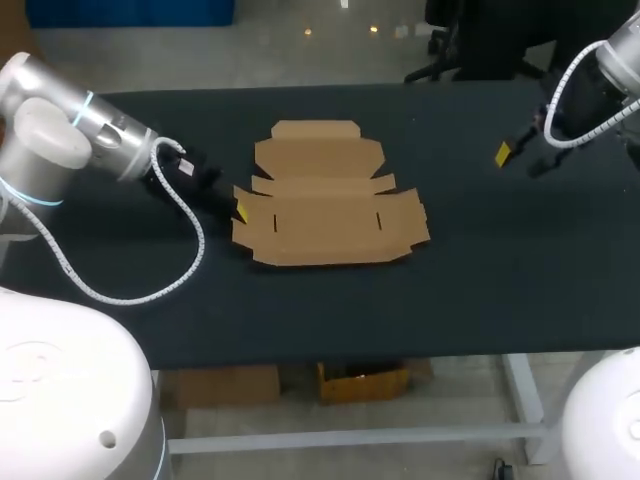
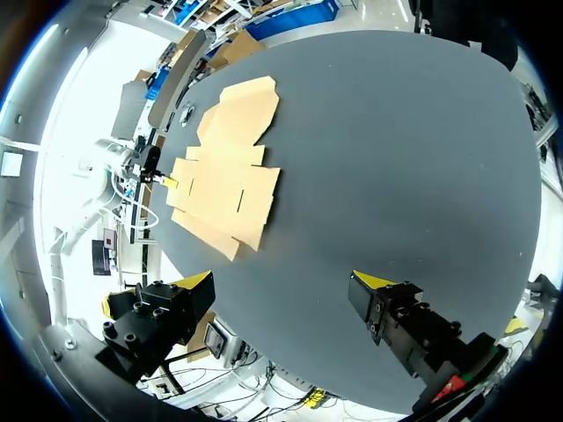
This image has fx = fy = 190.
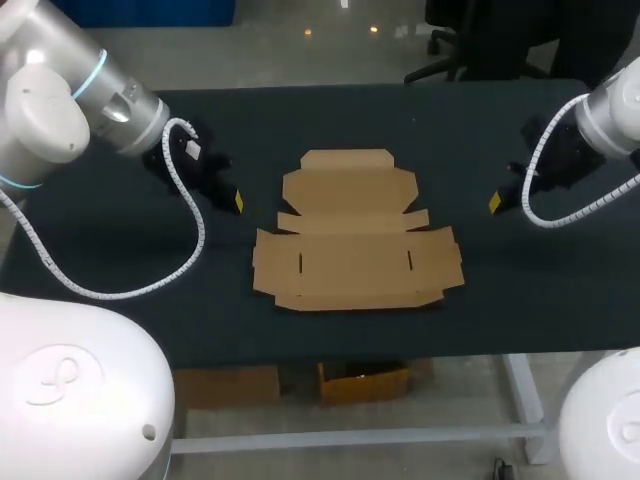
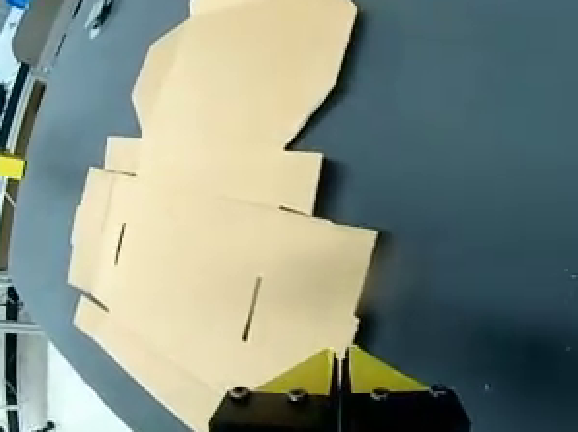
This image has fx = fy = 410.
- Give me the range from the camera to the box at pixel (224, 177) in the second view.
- About 38 centimeters.
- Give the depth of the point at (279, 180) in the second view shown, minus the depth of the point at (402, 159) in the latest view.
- 8 centimeters.
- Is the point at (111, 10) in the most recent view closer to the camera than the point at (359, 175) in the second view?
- No.
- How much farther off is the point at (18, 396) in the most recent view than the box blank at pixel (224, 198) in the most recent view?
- About 253 centimeters.
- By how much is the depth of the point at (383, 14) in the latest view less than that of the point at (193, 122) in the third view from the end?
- 30 centimeters.
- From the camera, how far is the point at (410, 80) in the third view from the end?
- About 18 centimeters.
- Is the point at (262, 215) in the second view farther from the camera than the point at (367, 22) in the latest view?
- Yes.
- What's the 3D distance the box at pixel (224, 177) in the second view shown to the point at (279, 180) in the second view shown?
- About 14 centimeters.
